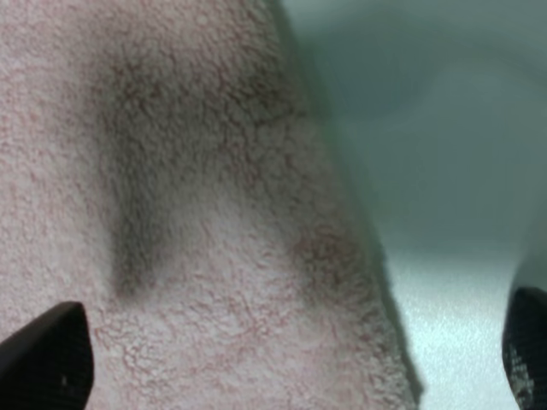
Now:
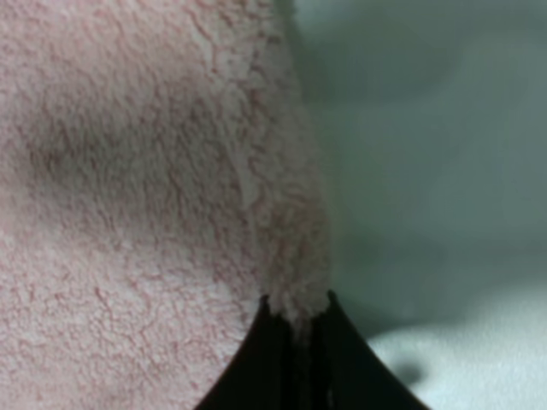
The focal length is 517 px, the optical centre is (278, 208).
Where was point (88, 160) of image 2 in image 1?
[135, 211]
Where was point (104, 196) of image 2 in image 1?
[148, 242]
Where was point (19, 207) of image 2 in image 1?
[76, 251]
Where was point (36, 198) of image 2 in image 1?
[90, 243]
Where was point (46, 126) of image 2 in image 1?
[101, 184]
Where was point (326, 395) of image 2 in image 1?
on the gripper
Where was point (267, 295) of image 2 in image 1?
moved
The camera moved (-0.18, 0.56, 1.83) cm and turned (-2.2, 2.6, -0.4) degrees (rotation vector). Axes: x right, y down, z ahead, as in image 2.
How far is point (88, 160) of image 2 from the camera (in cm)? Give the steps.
In image 1: (135, 211)
Lens distortion: small
Without the rotation = (135, 211) rotated by (2.2, -2.6, 0.4) degrees = (109, 190)
Shift in y = 190 − 160 = 30 px
Pixels from centre = 190 − 208 = -18 px
Depth = (focal length × move down − pixels from centre × move ahead) ÷ shift = (517 × 0.56 − (-18) × 1.83) ÷ 30 = (289.52 − (-32.94)) ÷ 30 = 322.46 ÷ 30 = 10.7 cm
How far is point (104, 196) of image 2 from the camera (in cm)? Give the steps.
In image 1: (148, 242)
Lens distortion: small
Without the rotation = (148, 242) rotated by (2.2, -2.6, 0.4) degrees = (123, 221)
Shift in y = 221 − 196 = 25 px
Pixels from centre = 221 − 208 = 13 px
Depth = (focal length × move down − pixels from centre × move ahead) ÷ shift = (517 × 0.56 − 13 × 1.83) ÷ 25 = (289.52 − 23.79) ÷ 25 = 265.73 ÷ 25 = 10.6 cm
